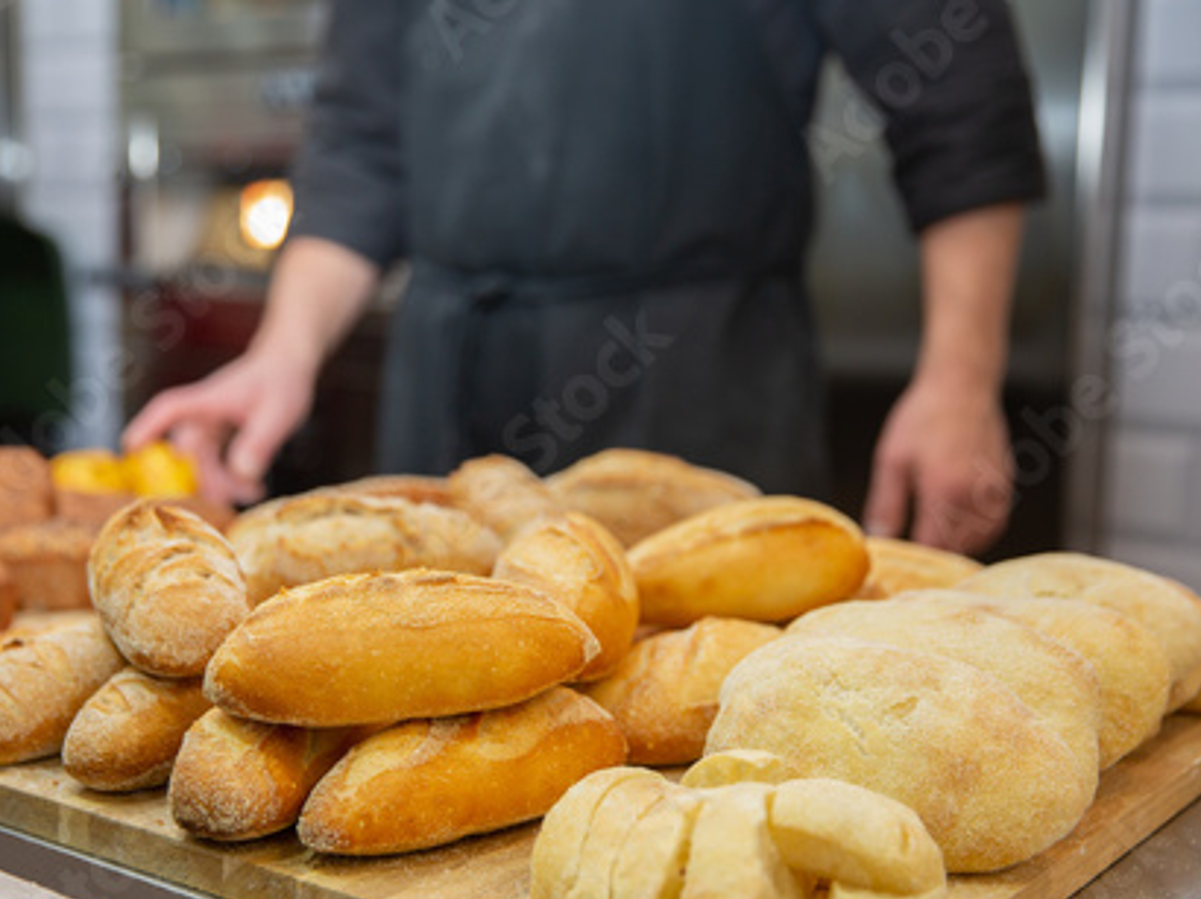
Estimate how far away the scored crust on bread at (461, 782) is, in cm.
80.0
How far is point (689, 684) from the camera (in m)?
0.93
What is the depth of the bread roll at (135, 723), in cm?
86.9
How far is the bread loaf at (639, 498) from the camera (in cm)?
123.1
